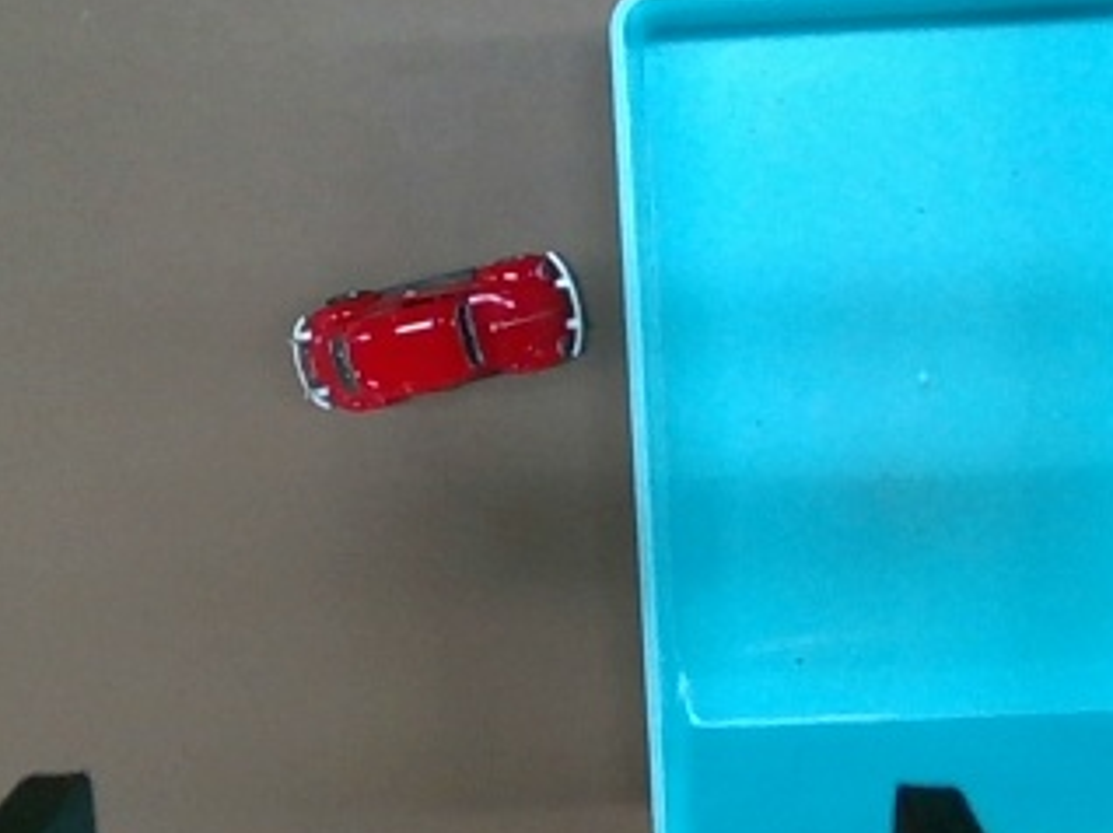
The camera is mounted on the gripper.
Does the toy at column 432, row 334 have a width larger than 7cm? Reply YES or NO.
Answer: NO.
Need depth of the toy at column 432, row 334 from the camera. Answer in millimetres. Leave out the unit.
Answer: 519
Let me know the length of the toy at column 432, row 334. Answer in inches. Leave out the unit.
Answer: 4.6
